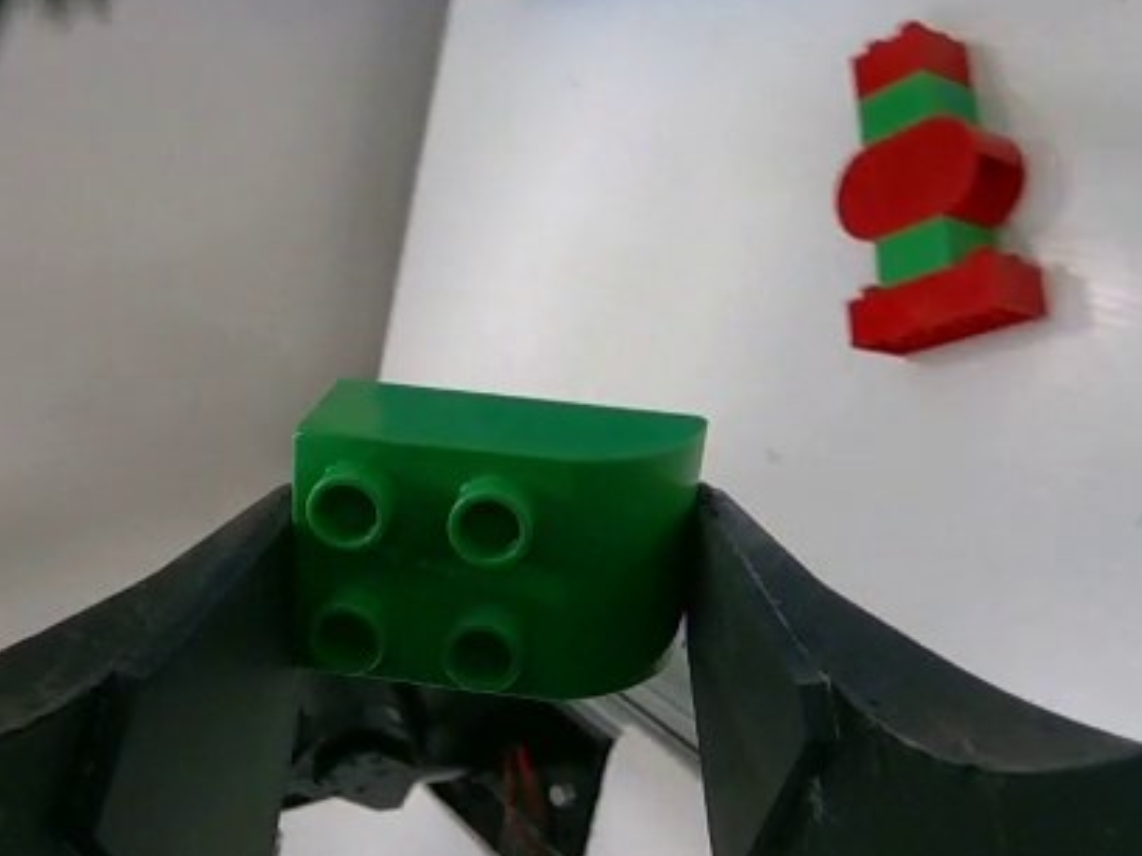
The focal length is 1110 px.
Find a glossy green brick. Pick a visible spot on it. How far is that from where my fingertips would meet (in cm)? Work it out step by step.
Where the fingertips would meet: at (497, 512), depth ≈ 14.9 cm
Glossy green brick: at (495, 545), depth ≈ 12.3 cm
Ahead = object depth - fingertip depth = 12.3 - 14.9 = -2.6 cm
Right of the fingertips ≈ 0.1 cm
Down from the fingertips ≈ 0.0 cm
Total distance = √(ahead² + right² + down²) = √((-2.6)² + 0.1² + 0.0²) = 2.6 cm
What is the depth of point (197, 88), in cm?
75.3
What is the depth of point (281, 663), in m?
0.128
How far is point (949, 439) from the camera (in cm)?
41.6
